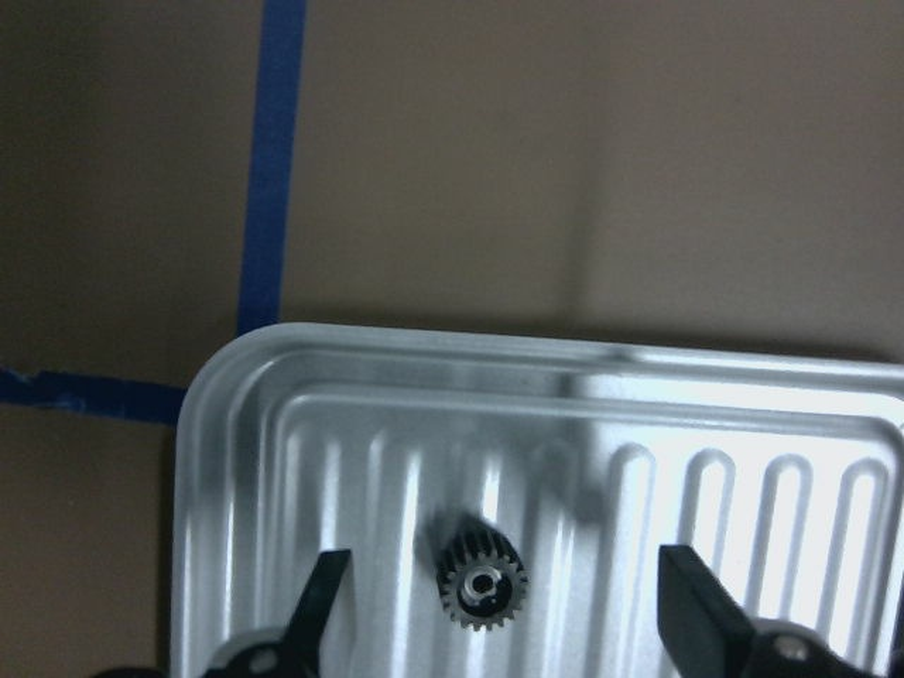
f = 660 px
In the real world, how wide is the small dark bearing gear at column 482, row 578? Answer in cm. I'd say 2.0 cm.
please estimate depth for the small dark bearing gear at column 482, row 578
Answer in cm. Estimated at 15.8 cm.
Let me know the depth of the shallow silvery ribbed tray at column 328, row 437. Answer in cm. It's 16.2 cm away.
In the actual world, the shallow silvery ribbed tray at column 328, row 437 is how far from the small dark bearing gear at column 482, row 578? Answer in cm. Roughly 5.1 cm in a straight line.
